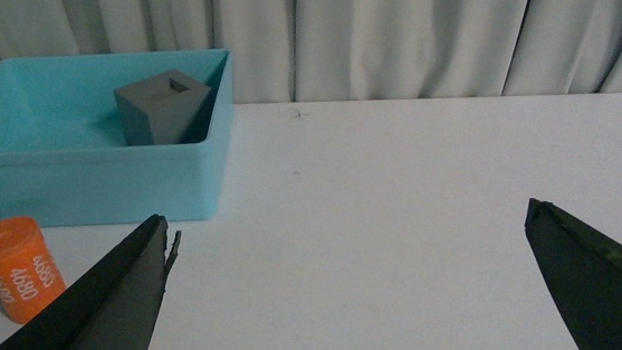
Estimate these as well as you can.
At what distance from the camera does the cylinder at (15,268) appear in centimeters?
That's 35.4 cm.
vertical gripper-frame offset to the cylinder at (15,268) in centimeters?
Target offset 21.2 cm down.
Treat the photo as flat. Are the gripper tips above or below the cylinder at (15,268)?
The gripper tips appear above the cylinder at (15,268) in the photo.
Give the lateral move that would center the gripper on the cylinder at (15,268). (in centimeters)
Estimate: 23.2 cm to the left.
